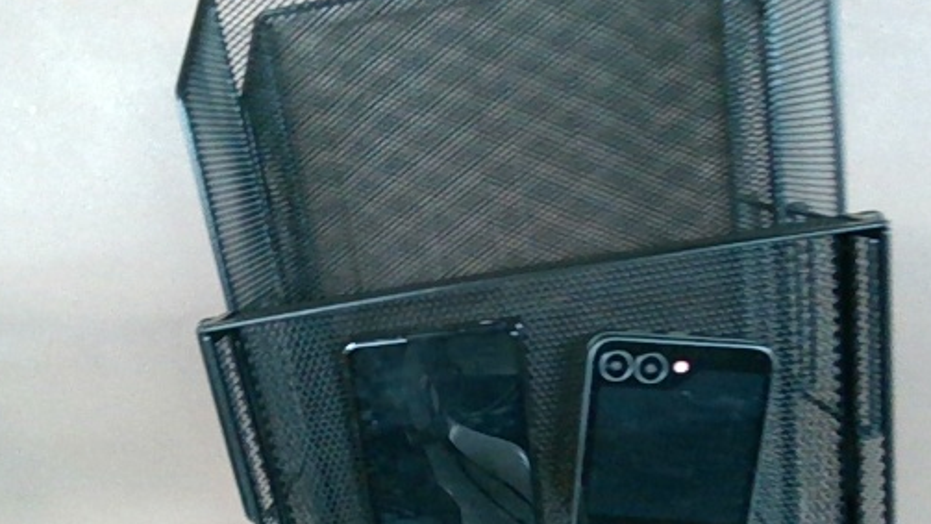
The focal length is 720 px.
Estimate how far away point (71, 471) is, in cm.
44.6
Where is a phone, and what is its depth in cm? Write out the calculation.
Pixel: (672, 432)
Opposite edges: (582, 429), (761, 442)
Span in pixels = √((761 − 582)² + (442 − 429)²) = 179 px
Physical span ≈ 6.9 cm
Depth = focal length × physical span ÷ span in pixels = 720 × 6.9 ÷ 179 = 27.8 cm
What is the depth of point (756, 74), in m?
0.341
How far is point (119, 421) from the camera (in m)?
0.437
